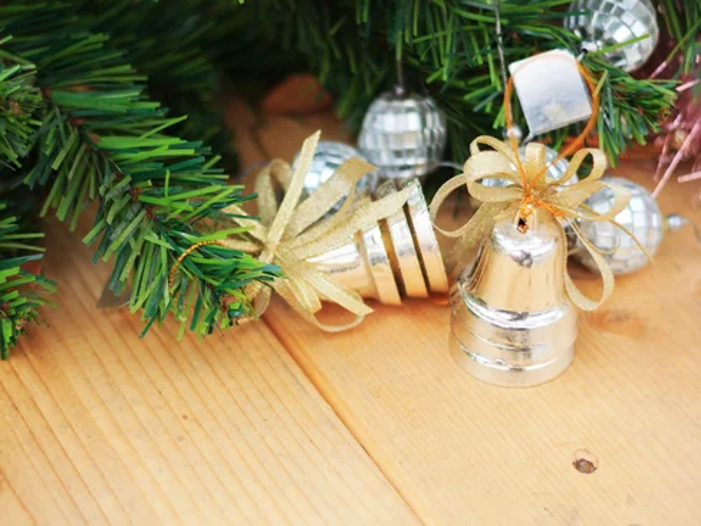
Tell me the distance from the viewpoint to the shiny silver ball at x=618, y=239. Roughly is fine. 433 millimetres
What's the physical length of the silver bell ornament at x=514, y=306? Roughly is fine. 53 millimetres
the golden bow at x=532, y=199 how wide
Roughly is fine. 57 millimetres
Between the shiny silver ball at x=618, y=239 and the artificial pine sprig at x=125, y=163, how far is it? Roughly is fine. 157 millimetres
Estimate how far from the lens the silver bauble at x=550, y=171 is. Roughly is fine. 433 millimetres
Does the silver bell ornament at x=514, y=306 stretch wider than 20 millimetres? yes
